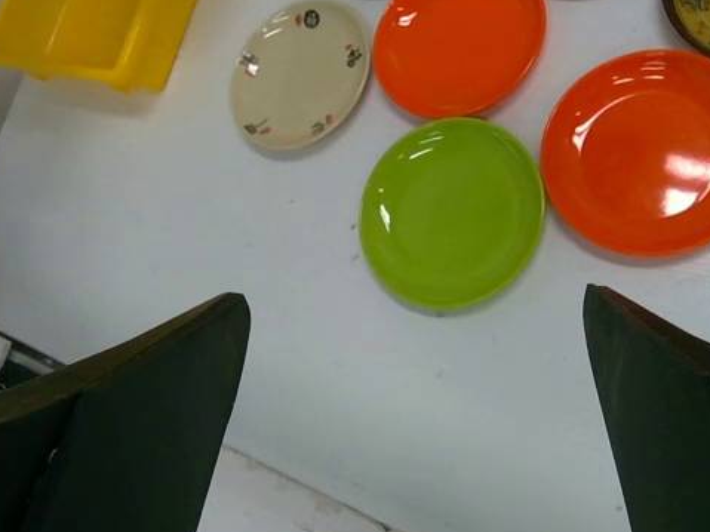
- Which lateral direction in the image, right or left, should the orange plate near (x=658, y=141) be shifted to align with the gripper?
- Left
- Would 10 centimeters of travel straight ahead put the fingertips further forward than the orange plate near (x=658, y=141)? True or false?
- False
